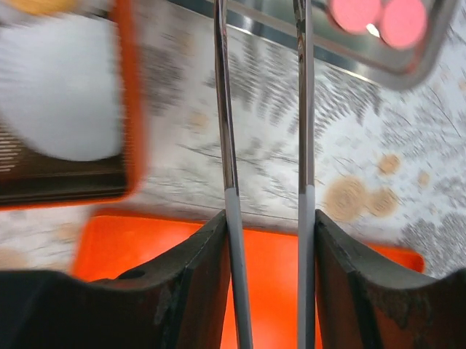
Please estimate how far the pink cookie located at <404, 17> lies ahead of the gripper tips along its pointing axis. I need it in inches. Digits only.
7.6
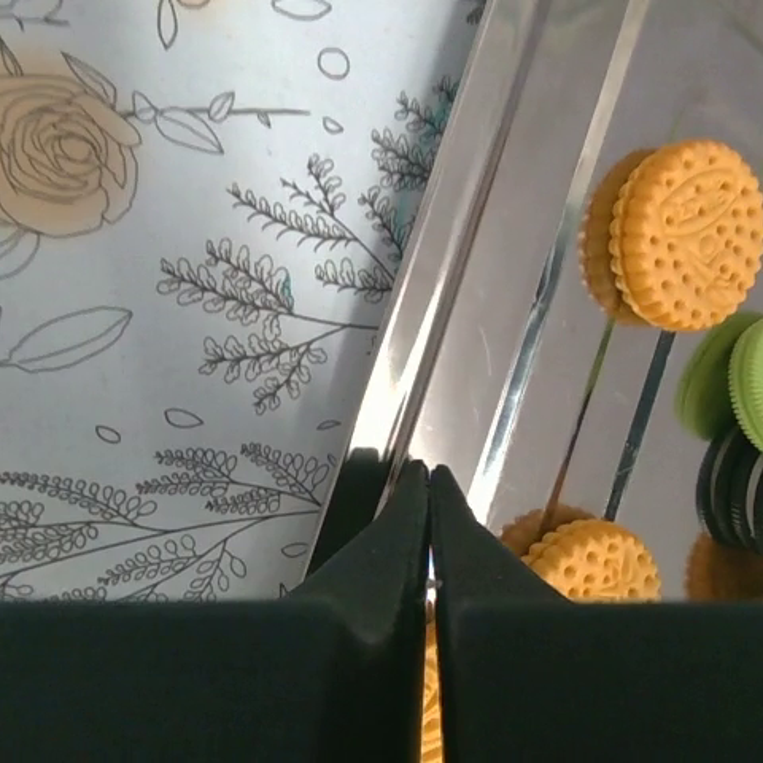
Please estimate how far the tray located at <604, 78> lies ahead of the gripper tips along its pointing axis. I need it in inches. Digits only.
3.6
